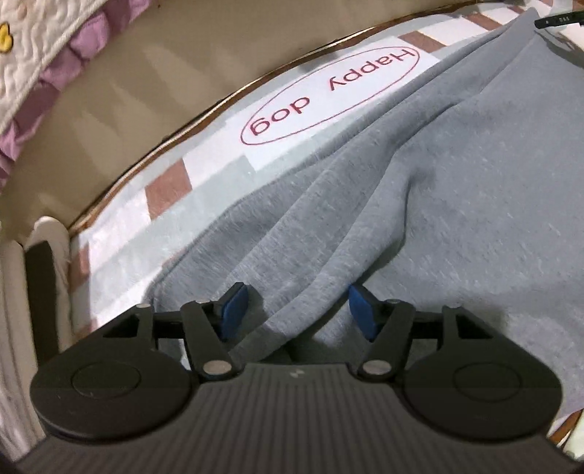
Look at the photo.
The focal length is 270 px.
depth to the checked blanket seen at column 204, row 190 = 0.30 m
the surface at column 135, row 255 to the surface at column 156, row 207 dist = 0.07 m
